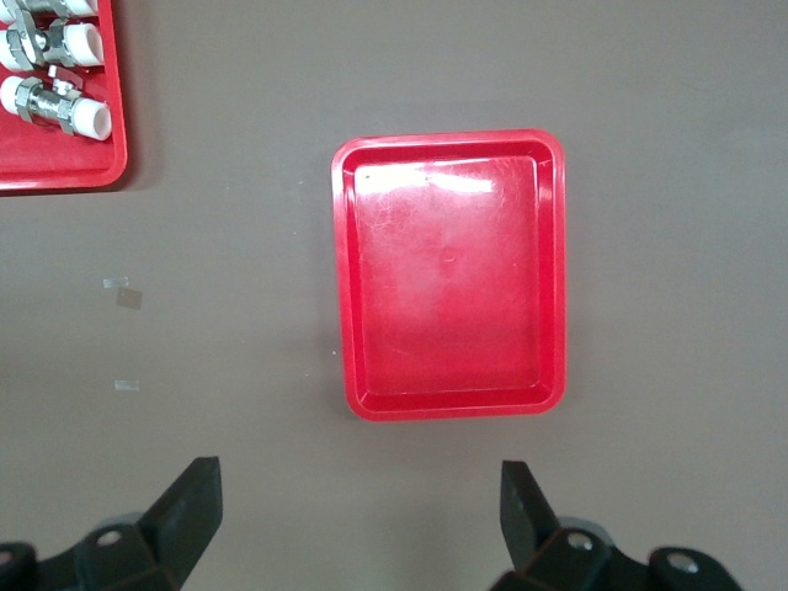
The end effector points straight at the tray at pixel (450, 218) after shifting 7.8 cm right and 10.6 cm up.
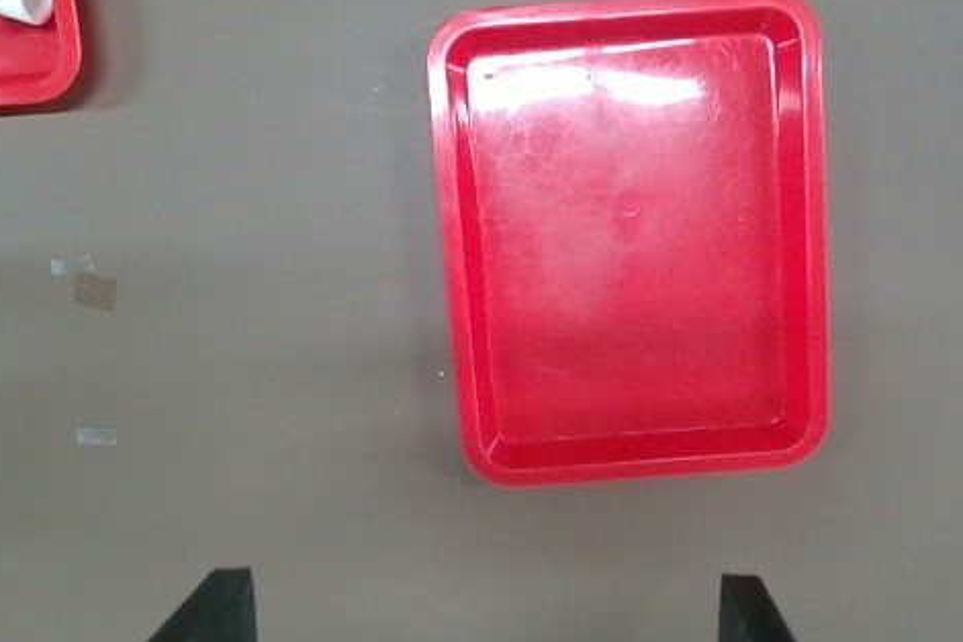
The end effector points straight at the tray at pixel (630, 142) after shifting 7.4 cm right and 12.7 cm up.
